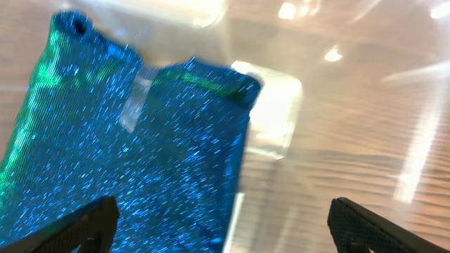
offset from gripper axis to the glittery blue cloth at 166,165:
4.2 cm left / 2.5 cm down
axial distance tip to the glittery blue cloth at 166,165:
6.8 cm
